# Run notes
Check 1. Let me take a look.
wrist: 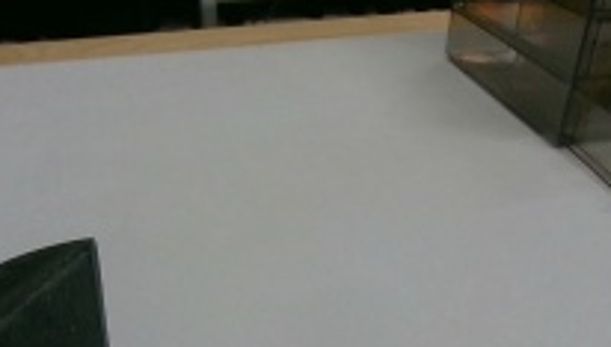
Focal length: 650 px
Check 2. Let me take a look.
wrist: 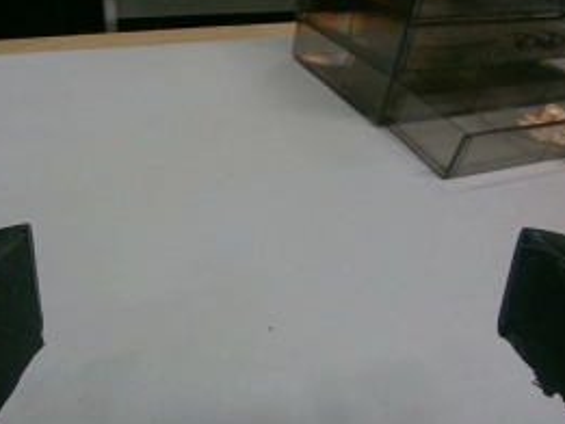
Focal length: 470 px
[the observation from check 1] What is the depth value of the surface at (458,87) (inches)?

~15.8 in

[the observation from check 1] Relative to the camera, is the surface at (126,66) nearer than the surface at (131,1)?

Yes

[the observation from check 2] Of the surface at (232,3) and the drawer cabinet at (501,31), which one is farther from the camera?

The surface at (232,3)

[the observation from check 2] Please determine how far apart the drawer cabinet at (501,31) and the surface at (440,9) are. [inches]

~2.4 in

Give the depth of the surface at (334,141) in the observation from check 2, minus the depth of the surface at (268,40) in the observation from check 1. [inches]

-8.4 in

